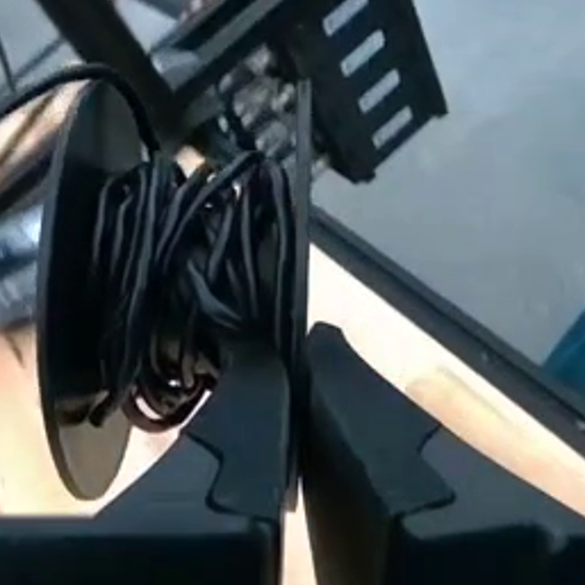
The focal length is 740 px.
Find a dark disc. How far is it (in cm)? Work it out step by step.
Location: (99, 151)
Endpoints: (76, 494), (96, 85)
Size in the image = √((96 − 76)² + (494 − 85)²) = 409 px
True size ≈ 7.2 cm
Distance = focal length × true size ÷ size in the image = 740 × 7.2 ÷ 409 = 13.0 cm
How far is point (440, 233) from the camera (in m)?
1.28
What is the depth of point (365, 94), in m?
0.63
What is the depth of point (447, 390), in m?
0.34
